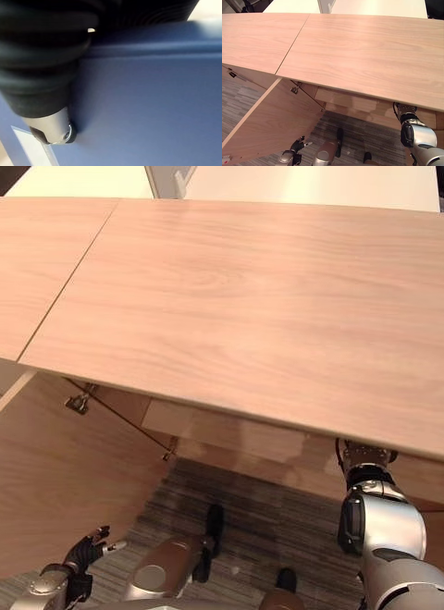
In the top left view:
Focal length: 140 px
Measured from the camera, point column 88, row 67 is 71 millimeters away.
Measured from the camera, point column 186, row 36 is 59 millimeters away.
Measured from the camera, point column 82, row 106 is 86 millimeters away.
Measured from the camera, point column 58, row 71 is 60 millimeters away.
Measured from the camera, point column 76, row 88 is 81 millimeters away.
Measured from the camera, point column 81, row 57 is 69 millimeters away.
